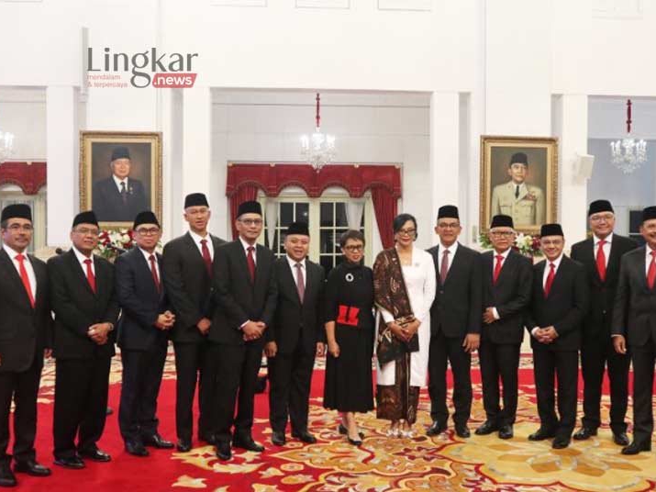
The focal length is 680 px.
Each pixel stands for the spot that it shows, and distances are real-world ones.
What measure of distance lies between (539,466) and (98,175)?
7029 mm

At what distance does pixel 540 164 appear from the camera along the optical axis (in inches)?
381

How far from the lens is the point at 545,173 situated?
381 inches

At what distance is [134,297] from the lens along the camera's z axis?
15.7 ft

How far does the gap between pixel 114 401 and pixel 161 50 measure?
511cm

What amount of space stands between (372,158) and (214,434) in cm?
914

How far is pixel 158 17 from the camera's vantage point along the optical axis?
9.44 metres

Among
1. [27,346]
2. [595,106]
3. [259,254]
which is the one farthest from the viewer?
[595,106]

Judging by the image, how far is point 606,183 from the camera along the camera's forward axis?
47.1 feet

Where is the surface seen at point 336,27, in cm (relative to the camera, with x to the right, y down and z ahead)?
(12, -311, 964)

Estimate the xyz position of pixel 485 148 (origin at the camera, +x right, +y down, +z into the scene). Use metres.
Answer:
(2.24, -1.39, 9.62)

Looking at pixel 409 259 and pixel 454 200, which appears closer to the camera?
pixel 409 259

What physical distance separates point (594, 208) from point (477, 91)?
4.97 meters

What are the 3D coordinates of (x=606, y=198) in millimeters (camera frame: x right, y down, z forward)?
(5823, -986, 14121)

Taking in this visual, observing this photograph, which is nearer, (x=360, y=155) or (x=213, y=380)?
(x=213, y=380)

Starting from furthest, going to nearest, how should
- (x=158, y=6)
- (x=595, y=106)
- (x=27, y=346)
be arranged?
1. (x=595, y=106)
2. (x=158, y=6)
3. (x=27, y=346)

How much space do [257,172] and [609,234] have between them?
868 cm

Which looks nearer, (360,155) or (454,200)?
(454,200)

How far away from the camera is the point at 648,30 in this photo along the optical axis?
32.6ft

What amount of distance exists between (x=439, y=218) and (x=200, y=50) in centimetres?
544

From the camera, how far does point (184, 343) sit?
4.84m

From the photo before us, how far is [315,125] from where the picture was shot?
1312 cm

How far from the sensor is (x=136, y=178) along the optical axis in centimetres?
934
